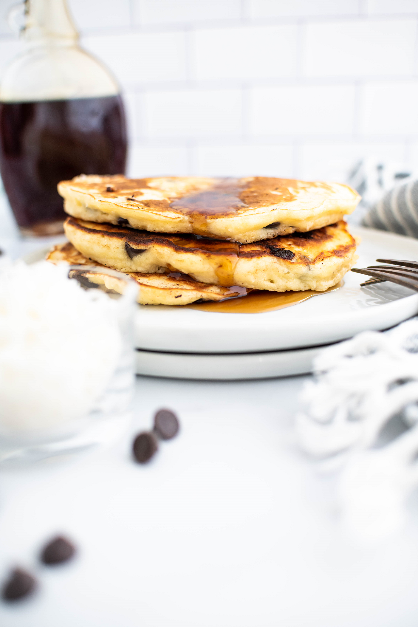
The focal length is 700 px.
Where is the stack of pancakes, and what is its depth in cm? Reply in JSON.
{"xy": [210, 232], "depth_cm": 25.5}
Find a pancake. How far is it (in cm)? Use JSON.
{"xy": [208, 204], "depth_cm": 27.0}
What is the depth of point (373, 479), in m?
0.179
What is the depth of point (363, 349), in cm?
21.5
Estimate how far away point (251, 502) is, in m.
0.185
